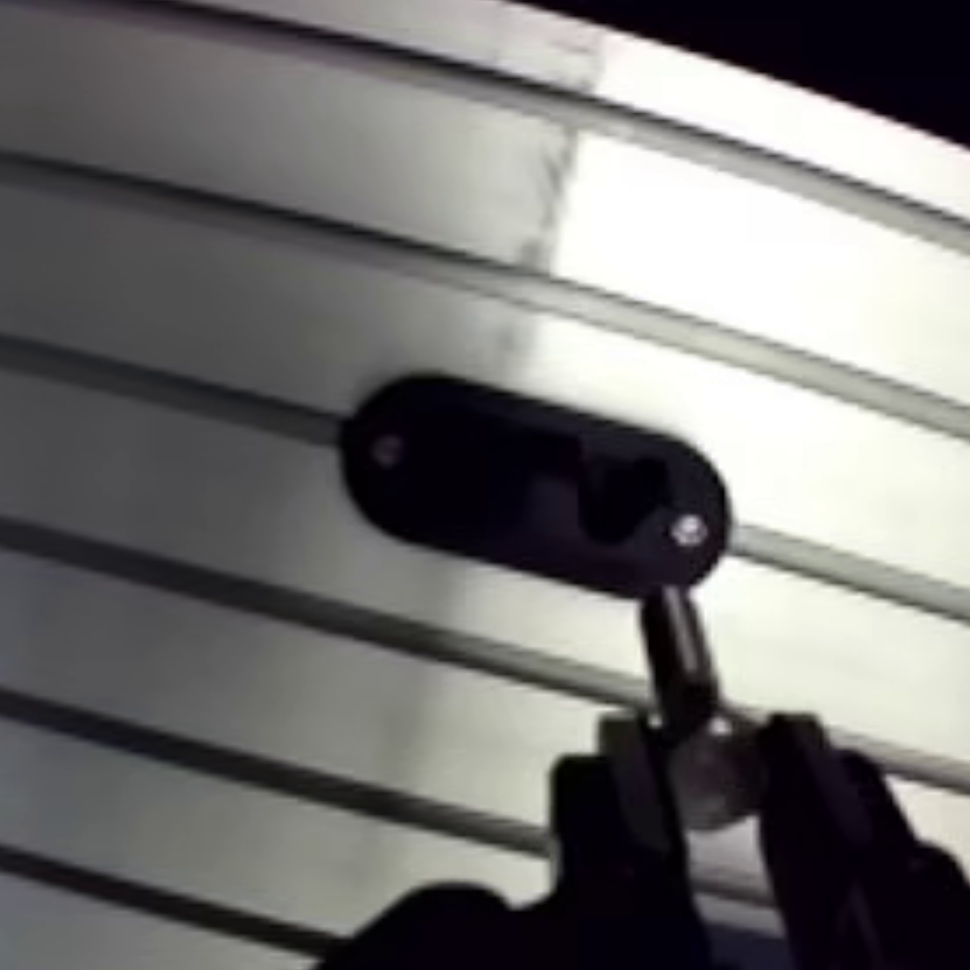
[request] Is the black holder's width under 20 millimeters? Return JSON.
[reply] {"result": false}
[request] How far apart are the black holder located at (537,485) and the bolt located at (677,684) in real space, point to point in mm? Return JSON.
[reply] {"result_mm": 160}
[request] Estimate the distance between the camera and the black holder. Give it in mm. Return JSON.
[reply] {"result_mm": 345}
